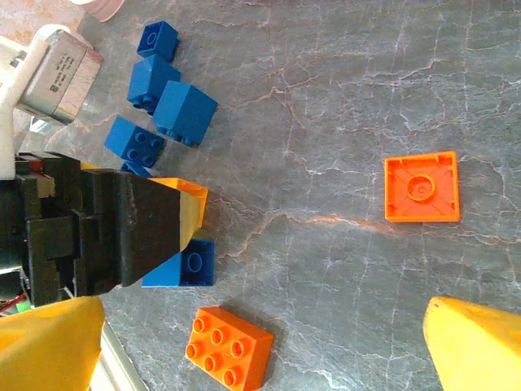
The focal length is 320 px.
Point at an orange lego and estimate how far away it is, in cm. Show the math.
Location: (229, 348)
Endpoints: (192, 331), (265, 369)
Span in the image = sqrt((265 - 192)^2 + (369 - 331)^2) = 82 px
Actual span ≈ 4.9 cm
Distance = focal length * actual span / span in the image = 320 * 4.9 / 82 = 19.1 cm
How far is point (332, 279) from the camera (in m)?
0.178
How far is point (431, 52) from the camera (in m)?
0.177
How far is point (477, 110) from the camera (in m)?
0.157
